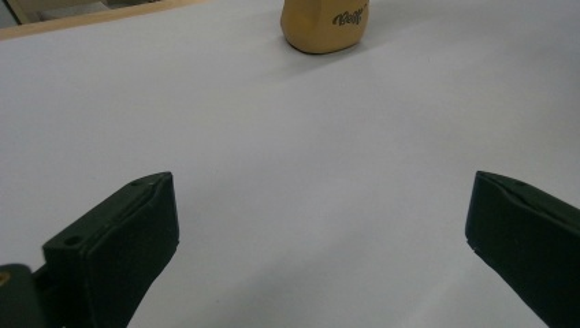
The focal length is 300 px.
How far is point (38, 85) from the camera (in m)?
0.24
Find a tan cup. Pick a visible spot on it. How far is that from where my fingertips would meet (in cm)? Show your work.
Where the fingertips would meet: at (315, 183), depth ~ 11.4 cm
Tan cup: at (323, 23), depth ~ 26.0 cm
Forward = object depth - fingertip depth = 26.0 - 11.4 = 14.6 cm
Right of the fingertips ~ 1.9 cm
Down from the fingertips ~ -13.1 cm
Distance = sqrt(forward**2 + right**2 + down**2) = sqrt(14.6**2 + 1.9**2 + (-13.1)**2) = 19.7 cm
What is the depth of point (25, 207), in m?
0.16
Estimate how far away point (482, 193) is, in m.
0.08
